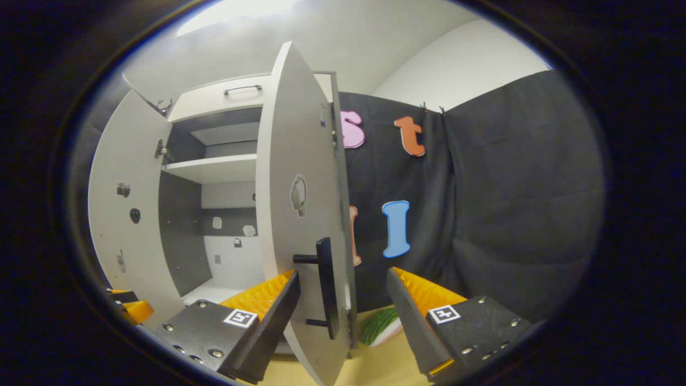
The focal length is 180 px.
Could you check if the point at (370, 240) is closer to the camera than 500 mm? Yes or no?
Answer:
no
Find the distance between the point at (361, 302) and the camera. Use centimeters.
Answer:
75.2 cm
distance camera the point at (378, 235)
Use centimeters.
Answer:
78.6 cm
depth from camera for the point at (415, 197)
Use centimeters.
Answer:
83.9 cm
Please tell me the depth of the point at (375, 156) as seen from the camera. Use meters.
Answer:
0.809 m
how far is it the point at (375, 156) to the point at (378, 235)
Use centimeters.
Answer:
41.2 cm
